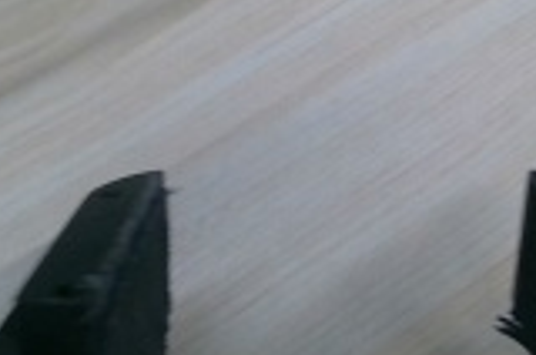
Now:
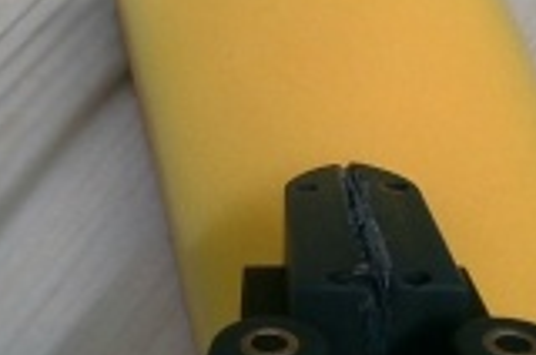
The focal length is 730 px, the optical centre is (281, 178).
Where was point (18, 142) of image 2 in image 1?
out of view
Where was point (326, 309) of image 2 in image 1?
on the gripper
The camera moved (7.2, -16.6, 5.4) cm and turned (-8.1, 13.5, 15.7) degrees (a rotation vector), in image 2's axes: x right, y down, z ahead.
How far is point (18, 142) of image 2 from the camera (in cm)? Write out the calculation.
Match in image 1: out of view, so can't triangulate
Depth ~ 14.4 cm
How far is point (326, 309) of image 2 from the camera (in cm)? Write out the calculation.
Match in image 1: it moves with the camera, so can't triangulate
Depth ~ 7.7 cm
